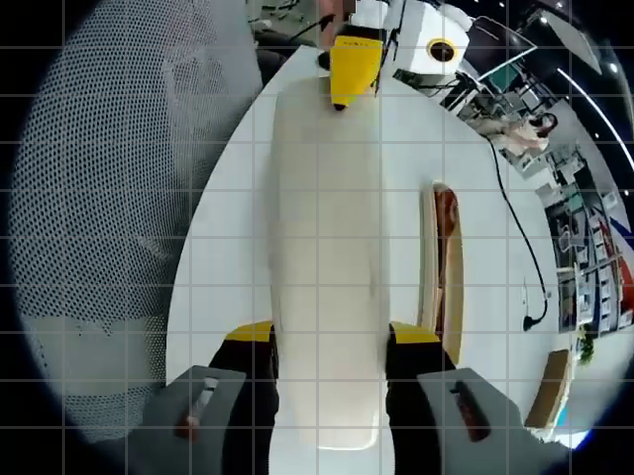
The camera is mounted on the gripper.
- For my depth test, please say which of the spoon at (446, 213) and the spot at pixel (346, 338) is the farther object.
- the spoon at (446, 213)
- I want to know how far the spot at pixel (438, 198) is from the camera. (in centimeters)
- approximately 24.0 centimeters
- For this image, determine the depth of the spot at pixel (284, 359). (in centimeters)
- approximately 8.9 centimeters
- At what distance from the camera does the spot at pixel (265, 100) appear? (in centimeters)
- approximately 24.0 centimeters
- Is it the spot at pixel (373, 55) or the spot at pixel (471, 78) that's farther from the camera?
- the spot at pixel (471, 78)
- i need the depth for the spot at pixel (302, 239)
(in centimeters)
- approximately 9.3 centimeters
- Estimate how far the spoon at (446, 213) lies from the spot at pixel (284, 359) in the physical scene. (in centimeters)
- approximately 24.0 centimeters
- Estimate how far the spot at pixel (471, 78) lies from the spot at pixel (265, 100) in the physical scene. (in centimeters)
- approximately 50.3 centimeters
